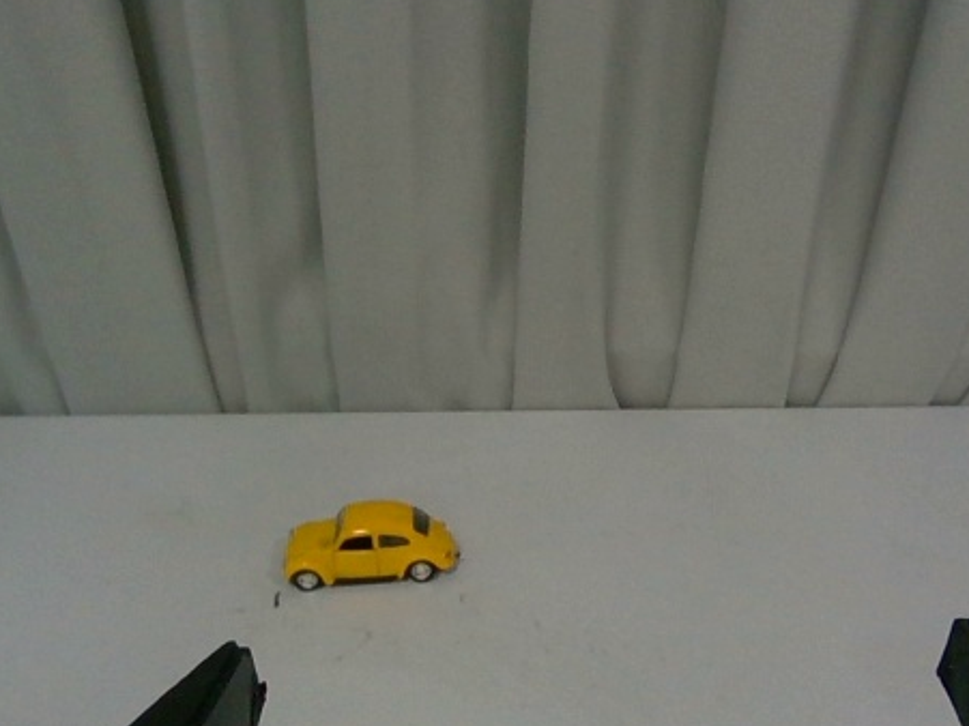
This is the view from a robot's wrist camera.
> Would the yellow toy car remain out ahead of the end effector after it moves 200 mm forward? Reply YES or NO.
YES
> Estimate how far the yellow toy car sits to the left or right of the gripper tips. Roughly is fine.
76 mm left
